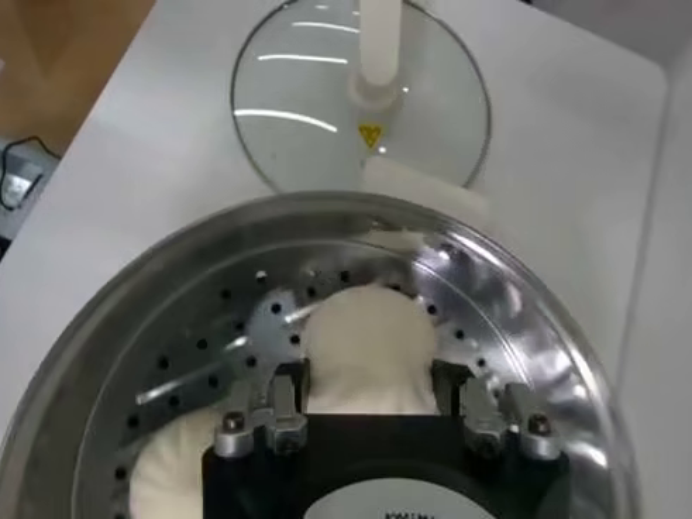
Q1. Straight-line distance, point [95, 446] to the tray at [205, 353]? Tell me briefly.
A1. Best guess: 77 millimeters.

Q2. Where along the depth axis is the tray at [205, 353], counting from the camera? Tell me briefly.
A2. Its depth is about 282 millimeters.

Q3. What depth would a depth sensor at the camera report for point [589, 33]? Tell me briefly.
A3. Roughly 576 millimeters from the viewpoint.

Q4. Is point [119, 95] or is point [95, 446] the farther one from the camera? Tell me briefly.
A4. I'd go with point [119, 95].

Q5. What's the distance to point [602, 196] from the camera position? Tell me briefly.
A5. Estimated at 521 millimeters.

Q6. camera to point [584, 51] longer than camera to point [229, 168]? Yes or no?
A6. yes

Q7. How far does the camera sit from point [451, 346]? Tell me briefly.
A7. It's roughly 302 millimeters from the lens.

